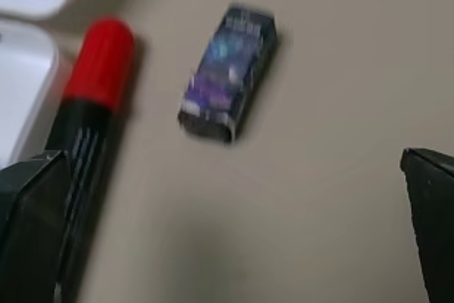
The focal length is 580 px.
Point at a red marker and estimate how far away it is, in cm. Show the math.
Position in the image: (87, 116)
Edge pixels: (47, 143), (105, 157)
Size in the image = √((105 − 47)² + (157 − 143)²) = 60 px
True size ≈ 1.9 cm
Depth = focal length × true size ÷ size in the image = 580 × 1.9 ÷ 60 = 18.4 cm
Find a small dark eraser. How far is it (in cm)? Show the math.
Position in the image: (244, 43)
Edge pixels: (200, 136), (257, 10)
Size in the image = √((257 − 200)² + (136 − 10)²) = 138 px
True size ≈ 4.4 cm
Depth = focal length × true size ÷ size in the image = 580 × 4.4 ÷ 138 = 18.5 cm
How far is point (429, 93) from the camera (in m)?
0.180
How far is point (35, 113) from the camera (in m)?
0.184
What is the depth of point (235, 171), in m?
0.180
